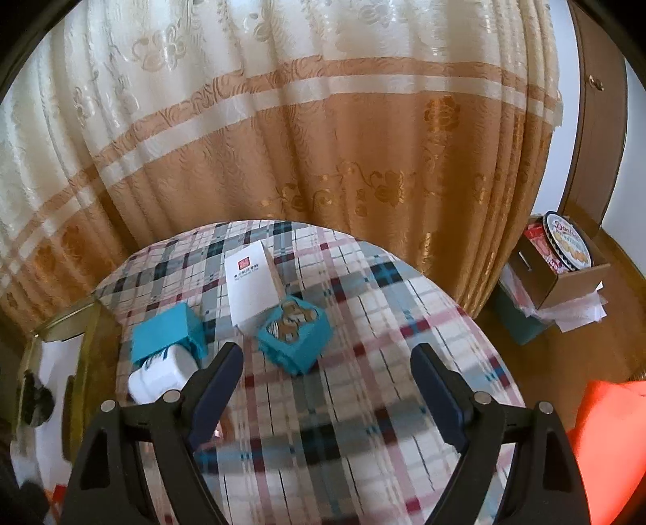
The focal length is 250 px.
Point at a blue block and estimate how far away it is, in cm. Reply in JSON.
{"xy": [294, 334], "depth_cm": 14.9}
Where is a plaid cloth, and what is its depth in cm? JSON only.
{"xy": [339, 444], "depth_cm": 12.2}
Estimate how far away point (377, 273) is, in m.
0.201
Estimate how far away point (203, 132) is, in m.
0.257
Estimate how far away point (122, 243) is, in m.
0.345
